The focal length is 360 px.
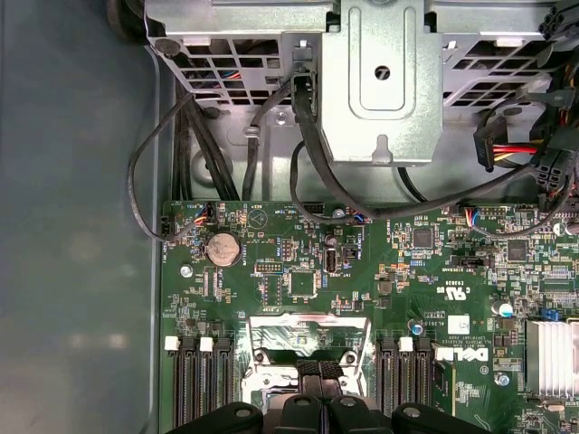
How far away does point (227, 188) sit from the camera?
23.6 cm

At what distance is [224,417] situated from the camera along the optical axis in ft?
0.306

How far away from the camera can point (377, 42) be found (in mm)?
142

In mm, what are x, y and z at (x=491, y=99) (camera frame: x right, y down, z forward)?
(123, -75, 215)

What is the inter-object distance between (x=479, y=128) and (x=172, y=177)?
0.614 ft

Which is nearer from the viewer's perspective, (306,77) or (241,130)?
(306,77)

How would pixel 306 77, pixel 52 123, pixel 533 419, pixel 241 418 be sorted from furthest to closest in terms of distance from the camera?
pixel 533 419 > pixel 306 77 > pixel 52 123 > pixel 241 418

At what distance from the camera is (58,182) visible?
0.131 m

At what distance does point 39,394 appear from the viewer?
12.2 centimetres

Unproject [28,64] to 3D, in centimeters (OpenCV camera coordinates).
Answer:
(-8.6, -5.2, 11.7)

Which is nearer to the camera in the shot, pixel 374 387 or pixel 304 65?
pixel 304 65

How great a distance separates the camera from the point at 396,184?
0.234 meters

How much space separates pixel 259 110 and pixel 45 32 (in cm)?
12.4

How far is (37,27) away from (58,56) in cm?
1.1

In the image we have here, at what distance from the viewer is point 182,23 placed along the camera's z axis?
0.146 meters

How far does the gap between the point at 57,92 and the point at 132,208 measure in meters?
0.068

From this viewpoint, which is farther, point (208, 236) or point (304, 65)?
point (208, 236)

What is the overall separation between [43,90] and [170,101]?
0.106m

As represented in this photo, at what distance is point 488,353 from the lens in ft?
0.713

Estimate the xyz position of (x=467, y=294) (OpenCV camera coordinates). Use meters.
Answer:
(0.109, 0.045, 0.219)

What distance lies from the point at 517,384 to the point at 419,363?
2.51 inches

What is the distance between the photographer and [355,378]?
213mm

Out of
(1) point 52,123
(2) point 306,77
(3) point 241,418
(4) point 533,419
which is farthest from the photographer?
(4) point 533,419
